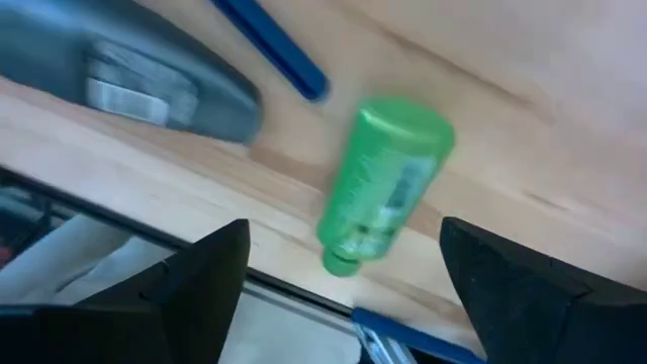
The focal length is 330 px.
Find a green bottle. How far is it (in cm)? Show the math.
Pixel: (384, 180)
Endpoints: (336, 175), (418, 203)
Apparent span = sqrt((418 - 336)**2 + (203 - 175)**2) = 87 px
Actual span ~ 3.8 cm
Distance from the camera = focal length * actual span / apparent span = 330 * 3.8 / 87 = 14.4 cm
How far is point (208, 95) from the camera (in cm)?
12.8
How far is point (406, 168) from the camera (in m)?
0.13
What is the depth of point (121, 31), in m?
0.11
